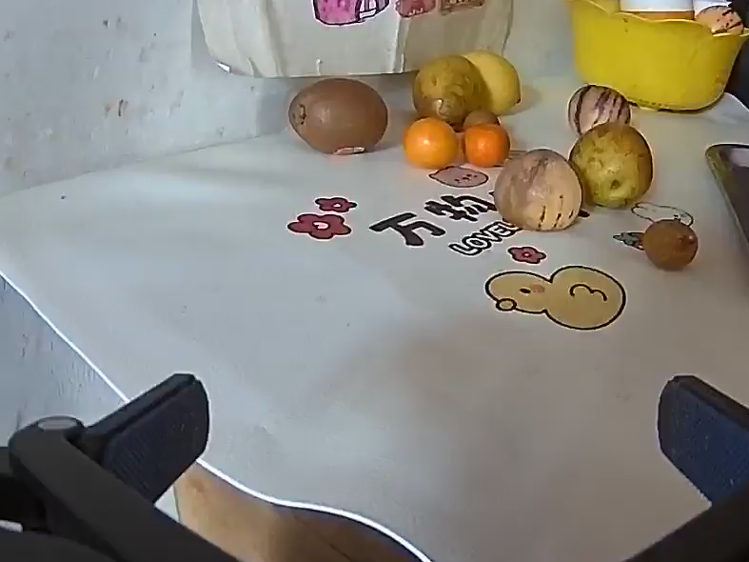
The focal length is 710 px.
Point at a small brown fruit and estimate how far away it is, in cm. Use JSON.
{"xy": [669, 242], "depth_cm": 34.7}
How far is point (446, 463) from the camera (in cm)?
20.6
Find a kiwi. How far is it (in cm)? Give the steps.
Position in the image: (339, 114)
Edges: (288, 116), (387, 116)
Span in pixels = 387 − 288 = 99 px
Real span ≈ 6.5 cm
Distance = focal length × real span / span in pixels = 710 × 6.5 / 99 = 46.6 cm
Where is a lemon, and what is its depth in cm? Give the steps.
Position in the image: (495, 80)
Edges: (483, 50), (512, 109)
Span in pixels = √((512 − 483)² + (109 − 50)²) = 66 px
Real span ≈ 5.6 cm
Distance = focal length × real span / span in pixels = 710 × 5.6 / 66 = 60.2 cm
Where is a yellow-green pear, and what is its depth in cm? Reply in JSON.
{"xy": [611, 164], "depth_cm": 40.0}
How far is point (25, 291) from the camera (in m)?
0.258
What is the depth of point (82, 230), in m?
0.311
